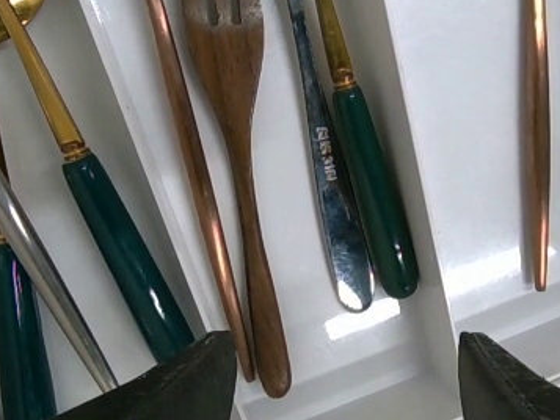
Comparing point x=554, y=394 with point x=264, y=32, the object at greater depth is point x=264, y=32.
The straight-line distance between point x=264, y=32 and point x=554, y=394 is 14.7 cm.
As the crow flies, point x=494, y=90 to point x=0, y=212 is 17.1 cm.
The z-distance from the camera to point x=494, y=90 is 22.7 cm.
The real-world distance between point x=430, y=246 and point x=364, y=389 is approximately 7.3 cm.
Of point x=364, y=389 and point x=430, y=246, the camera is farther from point x=364, y=389.
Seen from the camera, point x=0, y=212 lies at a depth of 19.1 cm.
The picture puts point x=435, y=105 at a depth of 22.4 cm.
